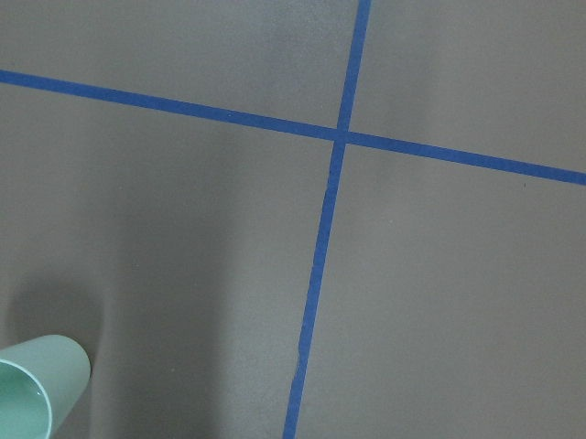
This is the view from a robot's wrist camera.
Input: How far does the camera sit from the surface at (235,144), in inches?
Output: 13.6 in
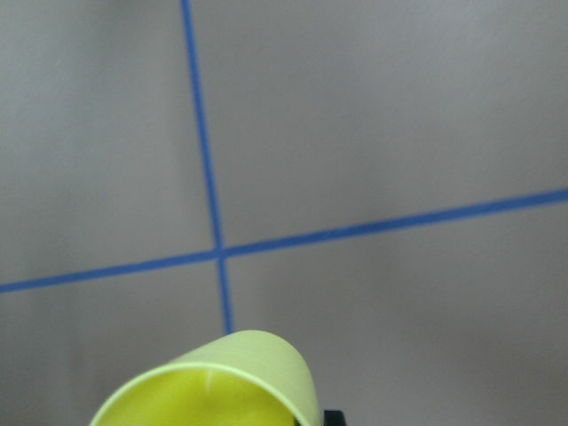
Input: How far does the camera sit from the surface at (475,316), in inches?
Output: 13.1 in
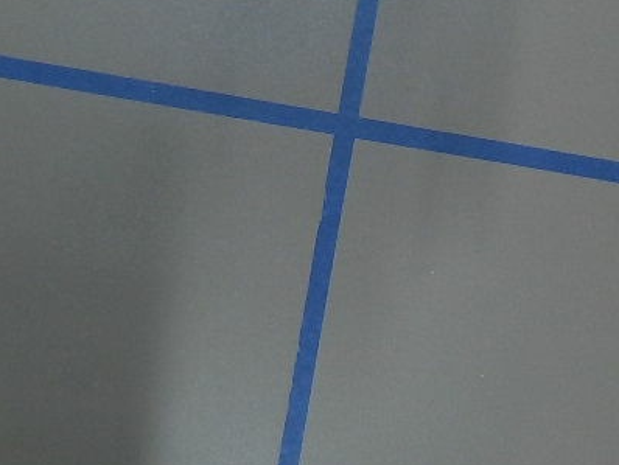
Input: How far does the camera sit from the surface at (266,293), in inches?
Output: 13.4 in
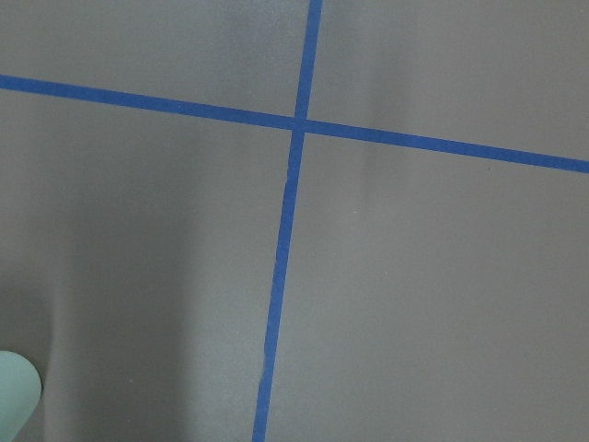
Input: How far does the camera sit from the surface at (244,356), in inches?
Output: 13.2 in
